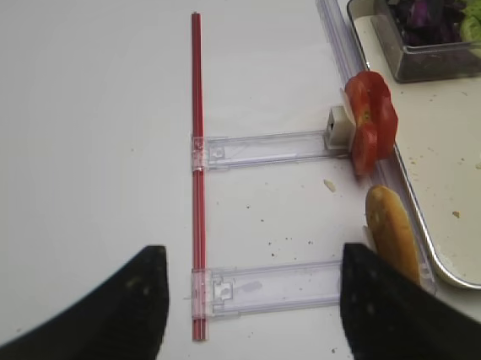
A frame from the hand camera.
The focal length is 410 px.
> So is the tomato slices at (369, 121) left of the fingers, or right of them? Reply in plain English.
Relative to my fingers, the tomato slices at (369, 121) is on my right.
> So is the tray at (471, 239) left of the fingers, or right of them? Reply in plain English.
Relative to my fingers, the tray at (471, 239) is on my right.
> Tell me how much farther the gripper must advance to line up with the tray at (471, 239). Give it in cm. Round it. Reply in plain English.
The approach-axis offset between the TCP and the tray at (471, 239) is 20 centimetres.
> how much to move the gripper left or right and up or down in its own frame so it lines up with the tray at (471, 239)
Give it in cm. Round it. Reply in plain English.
The in-plane displacement from the gripper axis to the tray at (471, 239) amounts to 18 centimetres to the right and 11 centimetres down.
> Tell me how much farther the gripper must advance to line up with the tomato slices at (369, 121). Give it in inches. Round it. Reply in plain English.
Along the gripper's pointing direction, the tomato slices at (369, 121) lies ahead of the fingertips by 10 inches.
